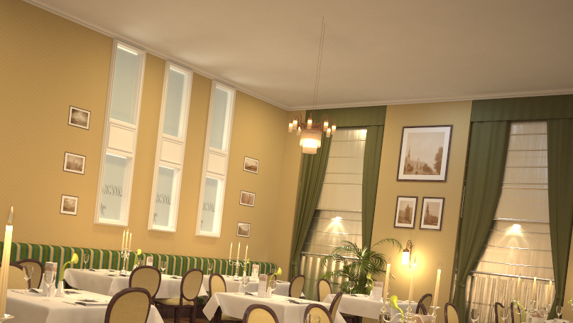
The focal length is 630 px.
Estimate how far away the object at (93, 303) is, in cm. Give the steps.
Edge pixels: (75, 303), (108, 304)
True size: about 26.0 cm
Size in the image = sqrt((108 - 75)^2 + (304 - 303)^2) = 33 px
Depth = focal length * true size / size in the image = 630 * 26.0 / 33 = 496.4 cm
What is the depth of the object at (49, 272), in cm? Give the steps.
Edge pixels: (51, 261), (47, 297)
True size: about 29.5 cm
Size in the image = sqrt((51 - 47)^2 + (297 - 261)^2) = 36 px
Depth = focal length * true size / size in the image = 630 * 29.5 / 36 = 516.2 cm
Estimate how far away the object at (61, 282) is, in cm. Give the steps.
Edge pixels: (74, 252), (56, 295)
True size: about 38.9 cm
Size in the image = sqrt((74 - 56)^2 + (295 - 252)^2) = 47 px
Depth = focal length * true size / size in the image = 630 * 38.9 / 47 = 521.4 cm
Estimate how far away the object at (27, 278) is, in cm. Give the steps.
Edge pixels: (26, 265), (26, 292)
True size: about 22.8 cm
Size in the image = 292 - 265 = 27 px
Depth = focal length * true size / size in the image = 630 * 22.8 / 27 = 532.0 cm
